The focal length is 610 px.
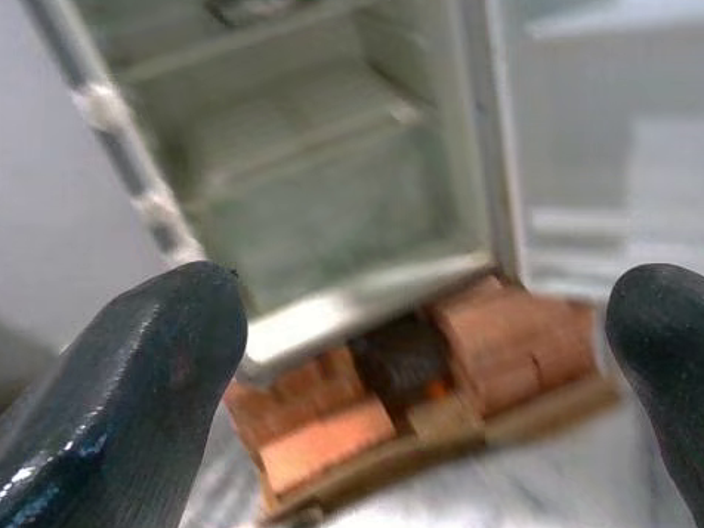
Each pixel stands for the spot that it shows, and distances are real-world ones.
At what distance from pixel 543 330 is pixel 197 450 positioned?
0.85m

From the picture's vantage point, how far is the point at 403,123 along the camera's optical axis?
84.7 centimetres

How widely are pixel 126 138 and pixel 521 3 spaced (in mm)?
423

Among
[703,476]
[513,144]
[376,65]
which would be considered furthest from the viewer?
[376,65]

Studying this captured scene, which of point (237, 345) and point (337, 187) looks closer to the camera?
point (237, 345)

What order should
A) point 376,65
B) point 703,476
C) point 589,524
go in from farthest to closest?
point 376,65 → point 589,524 → point 703,476

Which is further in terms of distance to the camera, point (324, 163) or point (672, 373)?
point (324, 163)

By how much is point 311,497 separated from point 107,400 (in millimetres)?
896

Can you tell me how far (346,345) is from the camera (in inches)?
36.89

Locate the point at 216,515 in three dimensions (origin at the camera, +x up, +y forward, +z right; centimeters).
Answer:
(-40.1, 97.3, -21.5)

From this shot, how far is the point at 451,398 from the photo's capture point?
102.5 centimetres

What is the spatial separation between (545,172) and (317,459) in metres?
0.55

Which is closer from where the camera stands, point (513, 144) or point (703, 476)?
point (703, 476)

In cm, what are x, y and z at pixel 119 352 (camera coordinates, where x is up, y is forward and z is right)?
(-1.0, 6.9, -2.6)

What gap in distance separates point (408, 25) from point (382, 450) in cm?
62.2

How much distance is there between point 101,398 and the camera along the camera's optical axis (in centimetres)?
6.4

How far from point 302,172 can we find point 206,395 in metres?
0.77

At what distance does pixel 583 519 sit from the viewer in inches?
32.21

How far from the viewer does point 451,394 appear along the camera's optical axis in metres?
1.03

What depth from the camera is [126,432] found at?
65mm

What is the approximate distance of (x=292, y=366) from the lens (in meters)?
0.90

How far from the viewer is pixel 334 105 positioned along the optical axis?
2.912 feet

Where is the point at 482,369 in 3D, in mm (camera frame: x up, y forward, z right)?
(-155, 876, 193)
